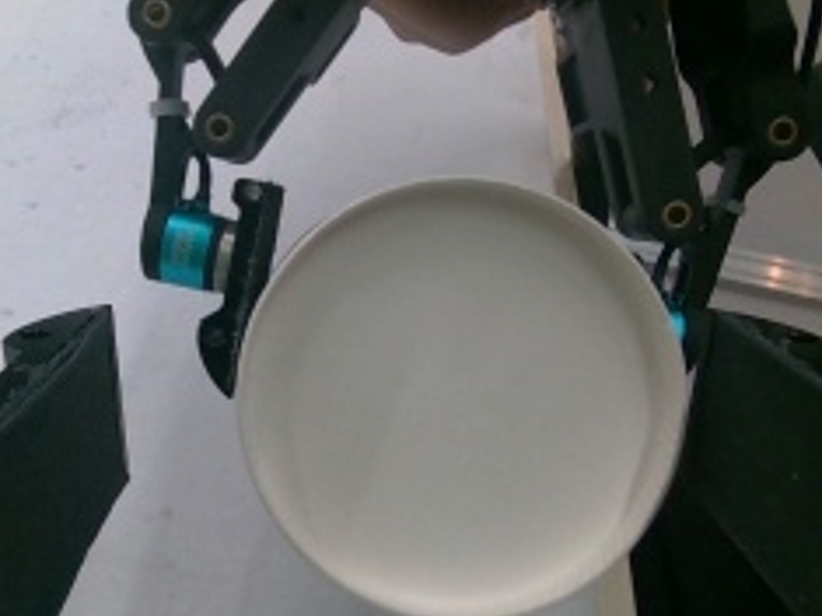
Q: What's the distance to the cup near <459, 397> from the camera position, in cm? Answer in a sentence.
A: Looking through the camera, the cup near <459, 397> is about 9.8 centimeters away.
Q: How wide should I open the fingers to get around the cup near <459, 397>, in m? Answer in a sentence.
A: Edge to edge, the cup near <459, 397> spans 0.055 meters.
